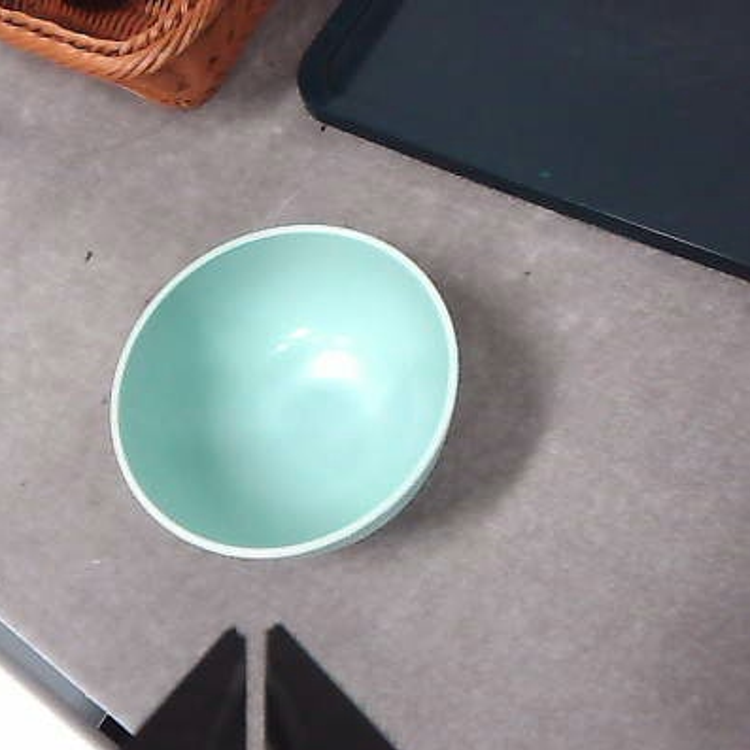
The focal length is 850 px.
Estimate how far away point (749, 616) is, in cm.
26.4
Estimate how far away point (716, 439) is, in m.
0.284
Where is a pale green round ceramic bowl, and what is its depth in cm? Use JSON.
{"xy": [288, 392], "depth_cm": 33.3}
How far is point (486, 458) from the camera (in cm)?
30.8
